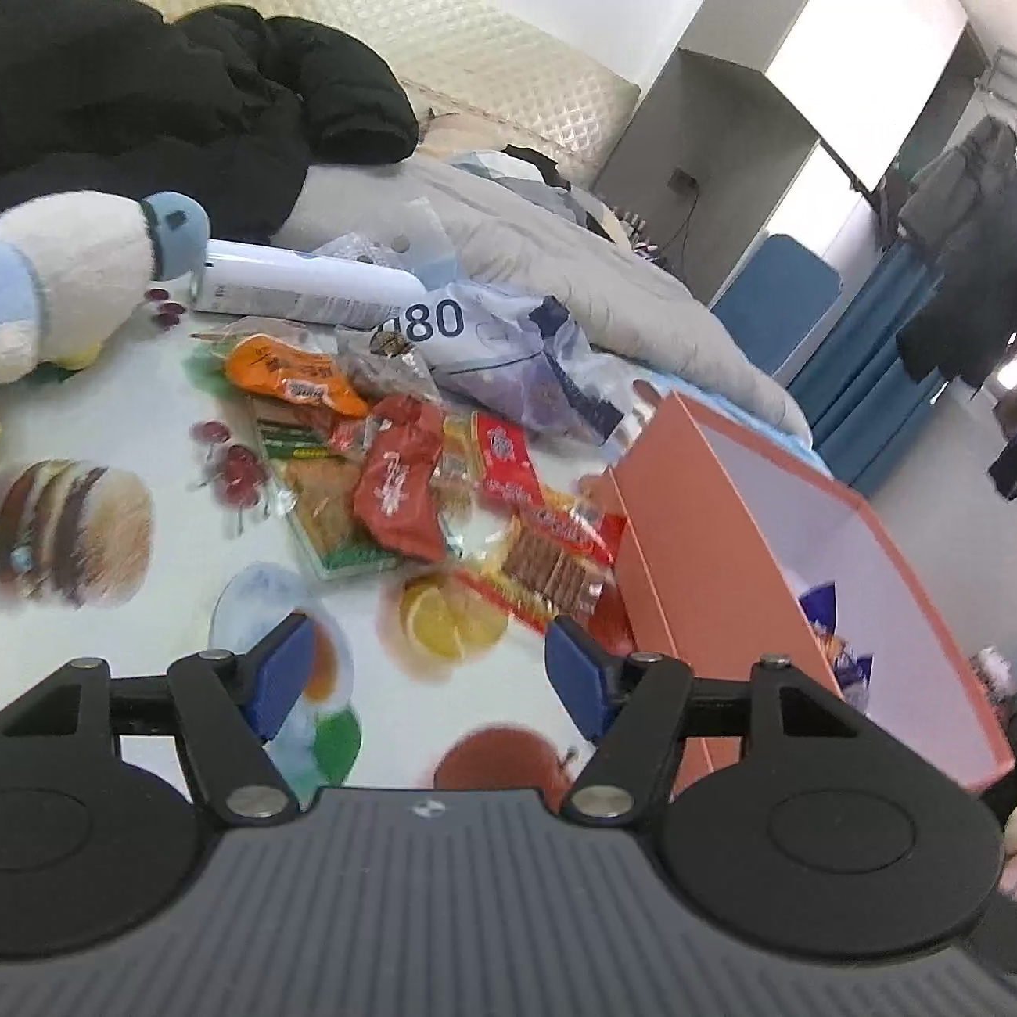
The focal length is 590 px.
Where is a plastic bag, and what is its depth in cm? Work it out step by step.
Location: (495, 347)
Opposite edges: (486, 406), (539, 297)
Apparent span = sqrt((539 - 486)**2 + (406 - 297)**2) = 121 px
Physical span ~ 10.2 cm
Distance from the camera = focal length * physical span / apparent span = 590 * 10.2 / 121 = 49.7 cm
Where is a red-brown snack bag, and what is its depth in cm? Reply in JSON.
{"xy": [395, 503], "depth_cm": 33.4}
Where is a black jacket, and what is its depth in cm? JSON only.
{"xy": [43, 97], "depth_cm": 33.8}
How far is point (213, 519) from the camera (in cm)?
30.0
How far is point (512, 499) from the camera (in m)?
0.417
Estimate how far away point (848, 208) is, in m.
1.587
